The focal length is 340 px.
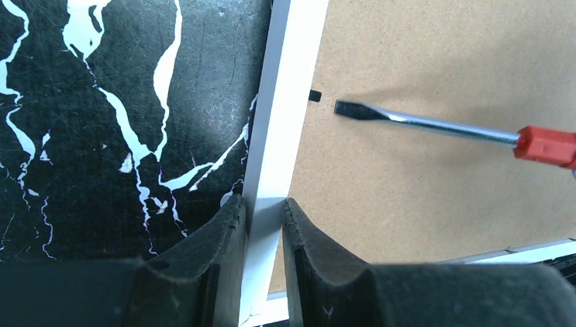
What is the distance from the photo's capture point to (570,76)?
0.224 metres

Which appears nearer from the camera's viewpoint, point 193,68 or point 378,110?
point 193,68

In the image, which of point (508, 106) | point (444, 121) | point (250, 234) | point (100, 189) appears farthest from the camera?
point (508, 106)

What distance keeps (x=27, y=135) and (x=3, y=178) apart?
17mm

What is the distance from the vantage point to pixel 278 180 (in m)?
0.141

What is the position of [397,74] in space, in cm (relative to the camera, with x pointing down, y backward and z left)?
(-4.1, -15.6, -5.0)

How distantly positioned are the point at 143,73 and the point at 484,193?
218 mm

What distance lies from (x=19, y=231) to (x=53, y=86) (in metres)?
0.054

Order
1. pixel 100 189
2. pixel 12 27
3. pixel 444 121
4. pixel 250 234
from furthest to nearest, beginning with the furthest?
1. pixel 444 121
2. pixel 250 234
3. pixel 100 189
4. pixel 12 27

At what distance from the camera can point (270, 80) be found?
0.419 ft

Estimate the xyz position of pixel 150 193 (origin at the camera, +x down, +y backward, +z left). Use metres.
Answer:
(0.012, -0.130, 0.055)

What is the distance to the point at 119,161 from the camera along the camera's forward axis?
12.1 centimetres

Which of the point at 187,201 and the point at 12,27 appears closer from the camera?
the point at 12,27

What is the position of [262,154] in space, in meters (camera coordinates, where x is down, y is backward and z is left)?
(-0.004, -0.134, 0.010)

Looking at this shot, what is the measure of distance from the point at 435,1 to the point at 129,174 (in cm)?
14.9

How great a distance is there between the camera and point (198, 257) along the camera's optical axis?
79 mm

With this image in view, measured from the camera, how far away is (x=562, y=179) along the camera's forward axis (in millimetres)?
266

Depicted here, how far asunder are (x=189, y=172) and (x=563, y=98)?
0.806ft

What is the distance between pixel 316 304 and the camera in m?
0.048

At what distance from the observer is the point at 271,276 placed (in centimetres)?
16.9

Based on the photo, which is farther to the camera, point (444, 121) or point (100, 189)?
point (444, 121)

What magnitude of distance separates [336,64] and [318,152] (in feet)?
0.128

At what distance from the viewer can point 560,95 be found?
0.227 metres
